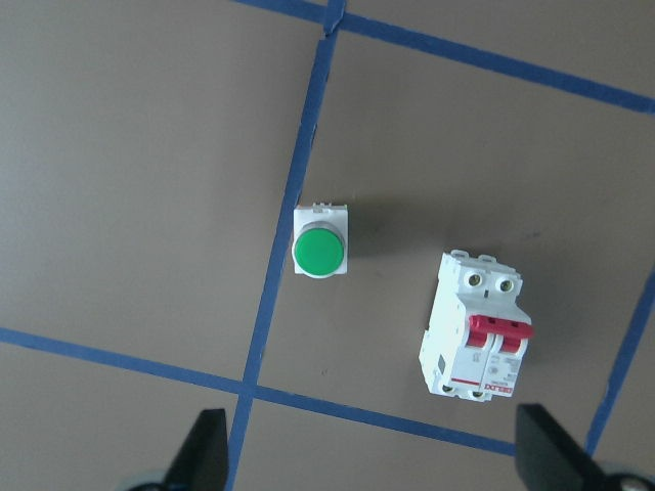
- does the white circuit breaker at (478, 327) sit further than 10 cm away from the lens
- yes
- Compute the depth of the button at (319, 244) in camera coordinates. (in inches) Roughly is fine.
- approx. 9 in
